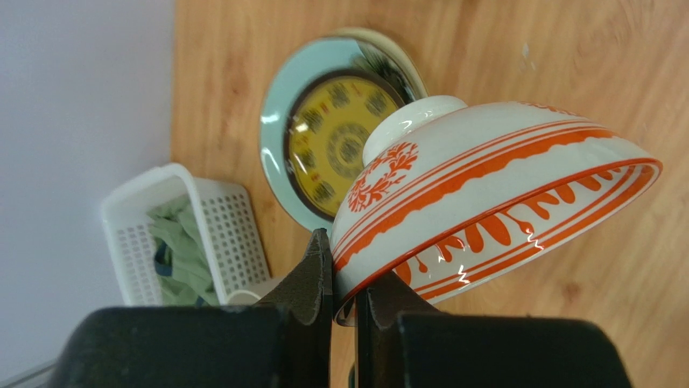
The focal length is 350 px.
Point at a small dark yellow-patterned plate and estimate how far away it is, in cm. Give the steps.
Pixel: (341, 87)
Endpoints: (273, 192), (378, 48)
Apparent size = √((378 − 273)² + (192 − 48)²) = 178 px
Physical size ≈ 18.9 cm
Distance from the camera = focal length × physical size / apparent size = 350 × 18.9 / 178 = 37.2 cm
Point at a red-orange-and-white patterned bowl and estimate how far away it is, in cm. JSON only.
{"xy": [491, 178], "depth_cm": 8.0}
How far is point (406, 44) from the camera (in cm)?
32.7
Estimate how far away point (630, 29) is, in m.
0.24
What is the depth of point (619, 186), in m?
0.13
